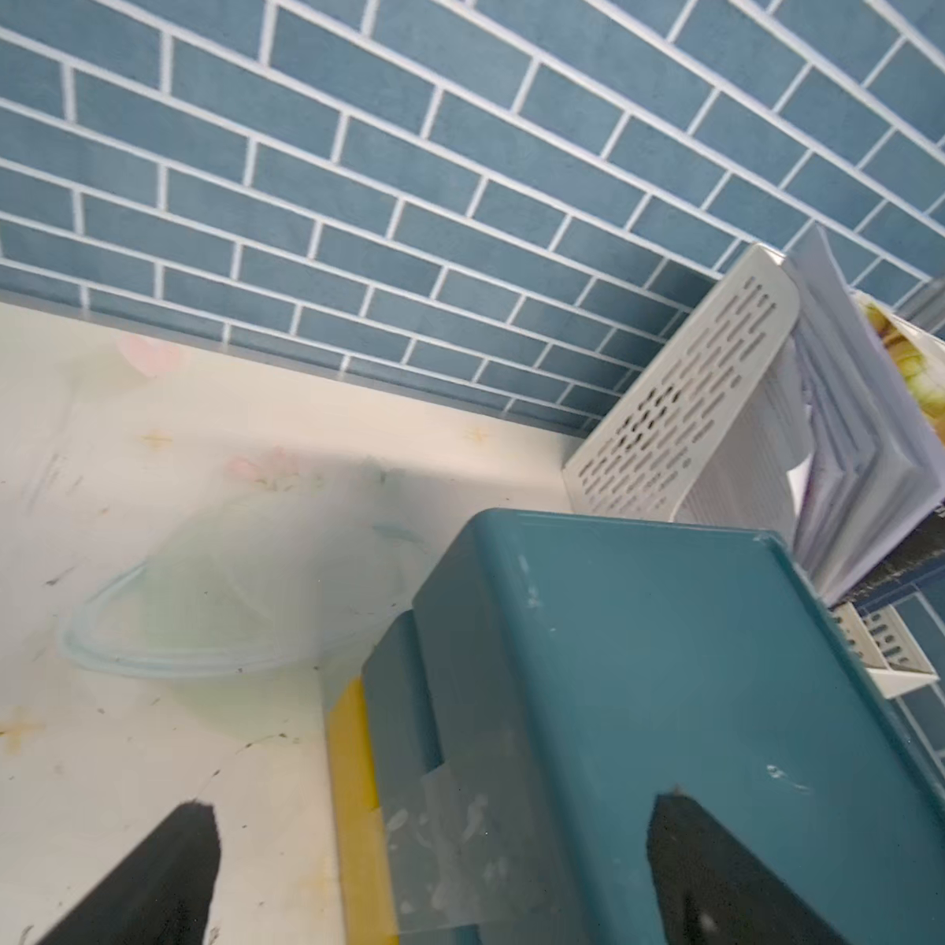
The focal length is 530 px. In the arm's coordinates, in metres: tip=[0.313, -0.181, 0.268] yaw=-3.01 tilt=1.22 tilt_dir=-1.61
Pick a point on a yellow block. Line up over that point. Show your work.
Yellow block: at (352, 765)
Spot straight below the gripper: (221, 922)
Gap right in the image ≈ 0.046 m
Gap up in the image ≈ 0.063 m
Image right, in the arm's axes = (cos(yaw), sin(yaw)) = (cos(-3.01), sin(-3.01)) = (-0.991, -0.131)
Image up, in the arm's axes = (-sin(yaw), cos(yaw)) = (0.131, -0.991)
Move = gap right × image right + gap up × image up = 0.046 × (-0.991, -0.131) + 0.063 × (0.131, -0.991) = (-0.037, -0.068) m
New position = tip + move = (0.313, -0.181) + (-0.037, -0.068) = (0.276, -0.249) m
Distance to move = √((-0.037)² + (-0.068)²) = 0.077 m
Lined up before moving (within 0.02 m)? 0.077 ≥ 0.02, so no
